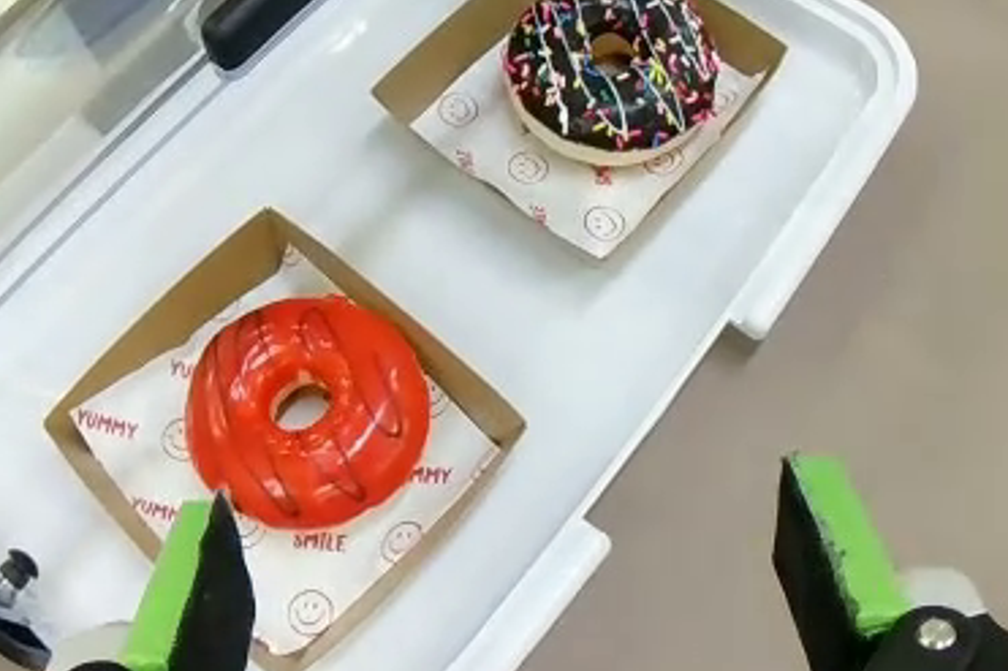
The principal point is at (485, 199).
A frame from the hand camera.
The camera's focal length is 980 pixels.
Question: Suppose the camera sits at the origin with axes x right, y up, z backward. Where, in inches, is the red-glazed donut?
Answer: (-2.3, -3.9, -13.4)

